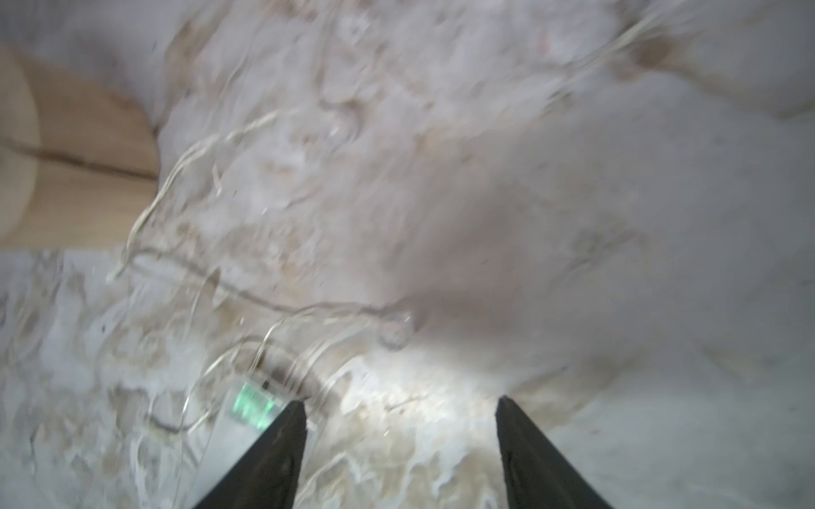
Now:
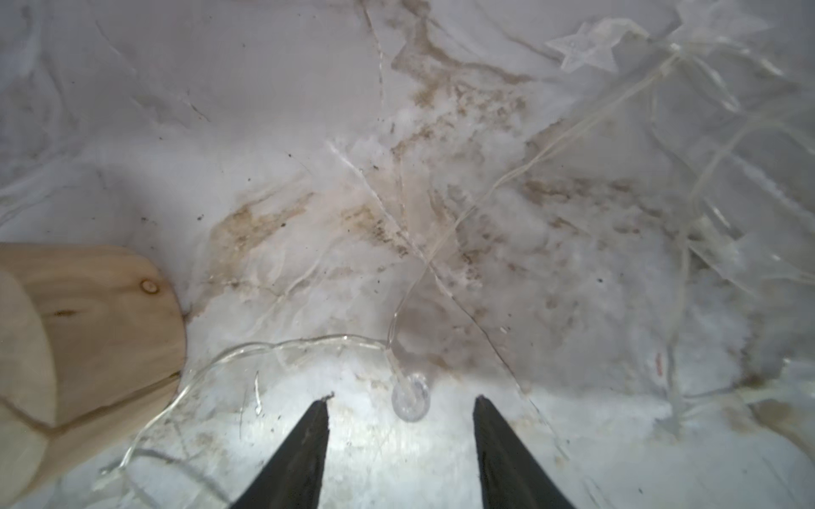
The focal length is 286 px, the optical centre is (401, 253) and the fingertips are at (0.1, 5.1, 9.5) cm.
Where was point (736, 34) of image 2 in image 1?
out of view
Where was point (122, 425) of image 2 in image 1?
[109, 204]
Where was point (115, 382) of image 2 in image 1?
[93, 145]
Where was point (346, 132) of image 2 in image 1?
out of view
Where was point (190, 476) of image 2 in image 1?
[177, 264]
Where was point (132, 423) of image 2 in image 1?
[122, 221]
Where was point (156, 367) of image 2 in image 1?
[131, 156]
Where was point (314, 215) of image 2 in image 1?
[239, 12]
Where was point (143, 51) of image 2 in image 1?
out of view
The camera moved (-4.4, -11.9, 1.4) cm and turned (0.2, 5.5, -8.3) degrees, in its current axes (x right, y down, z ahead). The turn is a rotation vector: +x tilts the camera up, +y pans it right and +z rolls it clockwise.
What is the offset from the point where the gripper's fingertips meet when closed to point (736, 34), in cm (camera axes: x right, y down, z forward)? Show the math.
Same point in image 1: out of view, so can't triangulate
Depth by eye ≈ 11.2 cm
Right of the camera ≈ 13.2 cm
Down from the camera ≈ -8.0 cm
Offset = (right, down, depth) - fingertips = (13.2, -8.0, 11.2) - (0.1, 5.1, 9.5) = (13.1, -13.1, 1.7) cm
Is that point where the fingertips would close? no
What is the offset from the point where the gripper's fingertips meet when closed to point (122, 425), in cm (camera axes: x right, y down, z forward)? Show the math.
Same point in image 1: (109, 204)
Lens distortion: small
With the camera's turn undone = (109, 204) rotated by (-0.2, -5.5, 8.3) degrees = (59, 151)
Shift in y = 151 - 425 = -274 px
Pixels from centre = 151 - 253 = -102 px
Depth = (focal length × move down - pixels from centre × move ahead) / shift = (286 × (-11.9) - (-102) × 1.4) / (-274) = (-3403.4 - (-142.8)) / (-274) = -3260.6 / (-274) = 11.9 cm
Right of the camera ≈ -11.6 cm
Down from the camera ≈ 6.7 cm
Offset = (right, down, depth) - fingertips = (-11.6, 6.7, 11.9) - (0.1, 5.1, 9.5) = (-11.7, 1.6, 2.4) cm
Is that point where the fingertips would close? no
